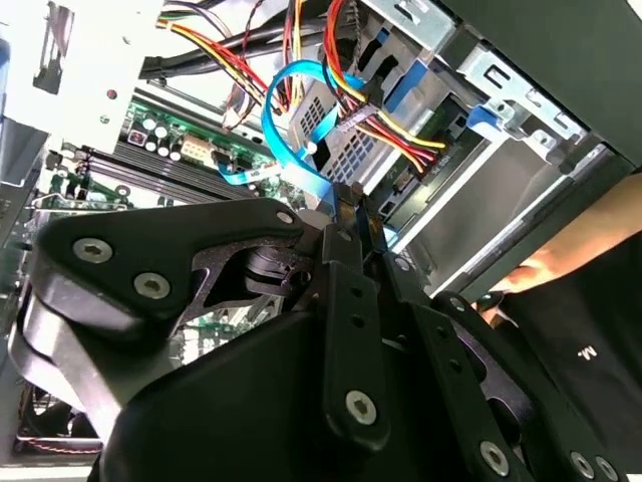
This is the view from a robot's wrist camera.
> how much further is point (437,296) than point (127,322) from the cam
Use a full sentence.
Taking point (127,322) as the reference, point (437,296) is farther away by 5.7 centimeters.
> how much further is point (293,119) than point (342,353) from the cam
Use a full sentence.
Taking point (342,353) as the reference, point (293,119) is farther away by 24.4 centimeters.
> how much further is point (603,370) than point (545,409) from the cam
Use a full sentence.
Taking point (545,409) as the reference, point (603,370) is farther away by 52.2 centimeters.
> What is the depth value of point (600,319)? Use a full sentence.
Judging by eye, point (600,319) is 62.2 centimeters from the camera.
